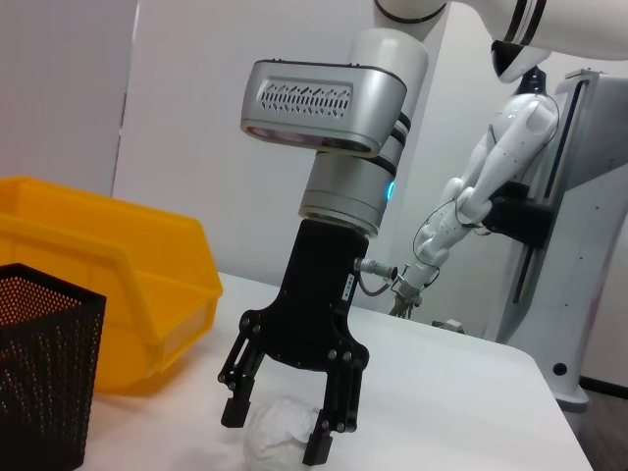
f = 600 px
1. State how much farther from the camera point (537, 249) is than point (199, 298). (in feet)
4.9 ft
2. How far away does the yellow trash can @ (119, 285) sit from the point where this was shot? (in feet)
1.4 ft
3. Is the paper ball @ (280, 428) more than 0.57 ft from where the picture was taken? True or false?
true
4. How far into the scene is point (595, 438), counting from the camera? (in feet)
7.1 ft
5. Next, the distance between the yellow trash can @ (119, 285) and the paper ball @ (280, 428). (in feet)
0.5 ft
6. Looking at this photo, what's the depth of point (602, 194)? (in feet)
6.2 ft
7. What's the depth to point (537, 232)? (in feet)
6.5 ft
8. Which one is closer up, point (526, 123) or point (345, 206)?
point (345, 206)
